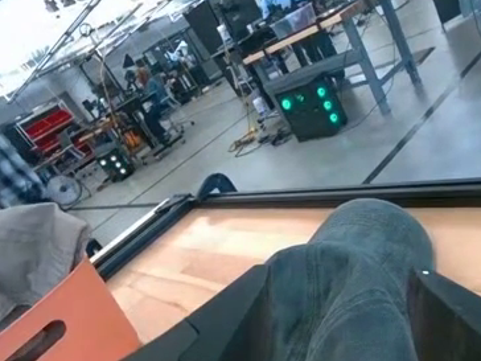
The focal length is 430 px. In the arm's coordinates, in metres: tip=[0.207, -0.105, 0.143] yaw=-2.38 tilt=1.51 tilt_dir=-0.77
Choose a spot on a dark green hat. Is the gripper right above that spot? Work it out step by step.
Dark green hat: pixel (354, 291)
Going straight down, the gripper lands: below the image
Gap right in the image ≈ -0.030 m
Gap up in the image ≈ 0.144 m
Image right, in the arm's axes = (cos(yaw), sin(yaw)) = (cos(-2.38), sin(-2.38)) = (-0.724, -0.690)
Image up, in the arm's axes = (-sin(yaw), cos(yaw)) = (0.690, -0.724)
Move = gap right × image right + gap up × image up = -0.030 × (-0.724, -0.690) + 0.144 × (0.690, -0.724) = (0.121, -0.084) m
New position = tip + move = (0.207, -0.105) + (0.121, -0.084) = (0.328, -0.189) m
Distance to move = √(0.121² + (-0.084)²) = 0.147 m
Lined up (within 0.02 m)? 0.147 ≥ 0.02, so no
